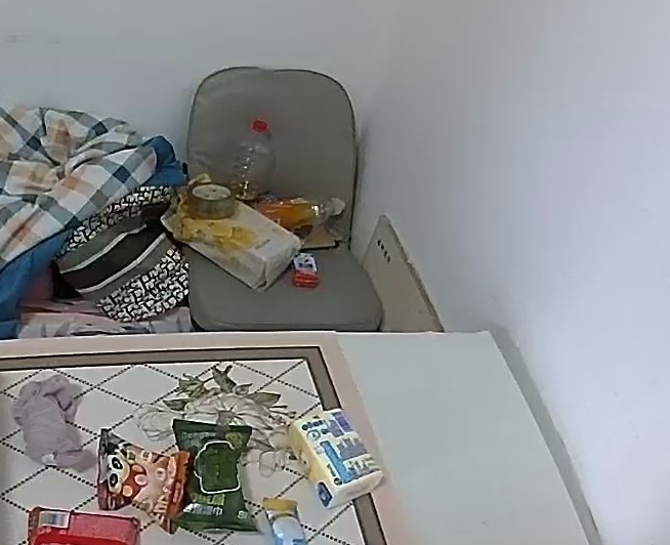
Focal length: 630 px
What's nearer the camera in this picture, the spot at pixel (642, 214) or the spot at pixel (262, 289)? the spot at pixel (642, 214)
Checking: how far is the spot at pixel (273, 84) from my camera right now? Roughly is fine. 1.4 m
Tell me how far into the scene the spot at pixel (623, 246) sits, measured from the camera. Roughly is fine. 0.8 m
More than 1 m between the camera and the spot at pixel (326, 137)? yes
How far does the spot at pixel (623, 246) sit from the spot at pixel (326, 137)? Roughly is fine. 0.8 m
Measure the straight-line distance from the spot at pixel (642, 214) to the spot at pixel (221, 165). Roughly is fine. 0.9 m
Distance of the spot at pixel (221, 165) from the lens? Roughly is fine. 1.4 m
